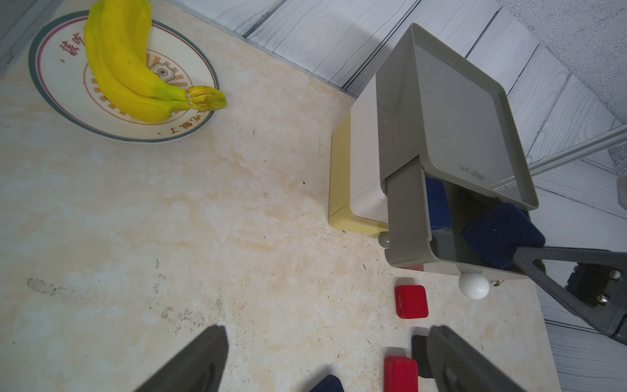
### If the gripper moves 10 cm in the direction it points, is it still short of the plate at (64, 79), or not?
yes

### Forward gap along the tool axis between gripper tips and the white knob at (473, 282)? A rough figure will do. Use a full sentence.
To be level with the white knob at (473, 282), the gripper must still advance 12 cm.

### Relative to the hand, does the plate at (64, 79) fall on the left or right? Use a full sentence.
In the photo, the plate at (64, 79) is found to the left of the gripper.

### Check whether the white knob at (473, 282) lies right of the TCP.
yes

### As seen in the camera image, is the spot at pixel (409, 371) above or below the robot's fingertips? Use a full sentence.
In the camera image, the spot at pixel (409, 371) is below the robot's fingertips.

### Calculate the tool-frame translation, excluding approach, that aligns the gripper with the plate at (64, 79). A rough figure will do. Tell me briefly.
Move the gripper 31 cm left and 10 cm up.

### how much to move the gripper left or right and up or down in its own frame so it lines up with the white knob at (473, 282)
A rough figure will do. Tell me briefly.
It's 17 cm right and 9 cm down.

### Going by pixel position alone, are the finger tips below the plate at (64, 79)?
Yes.

